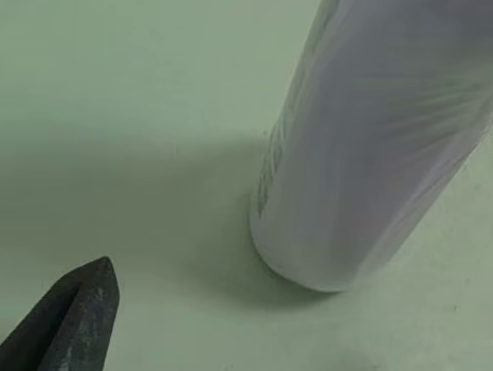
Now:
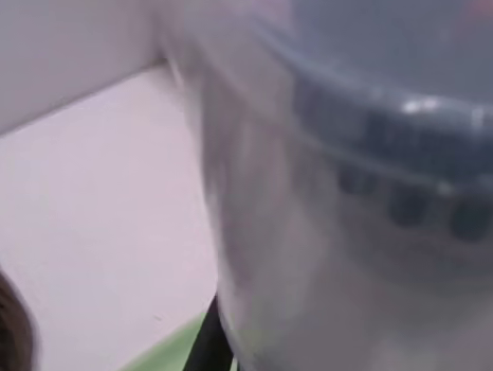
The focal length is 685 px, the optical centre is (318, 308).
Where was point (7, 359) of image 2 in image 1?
out of view
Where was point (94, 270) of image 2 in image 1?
out of view
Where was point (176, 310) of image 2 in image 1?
out of view
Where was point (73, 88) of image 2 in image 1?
out of view
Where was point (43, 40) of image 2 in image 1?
out of view
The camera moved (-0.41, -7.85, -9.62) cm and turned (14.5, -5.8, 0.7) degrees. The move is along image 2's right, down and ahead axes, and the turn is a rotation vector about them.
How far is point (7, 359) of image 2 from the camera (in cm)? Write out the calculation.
Same point in image 1: out of view, so can't triangulate
Depth: about 19.6 cm
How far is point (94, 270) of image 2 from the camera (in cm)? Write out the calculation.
Same point in image 1: out of view, so can't triangulate
Depth: about 34.0 cm
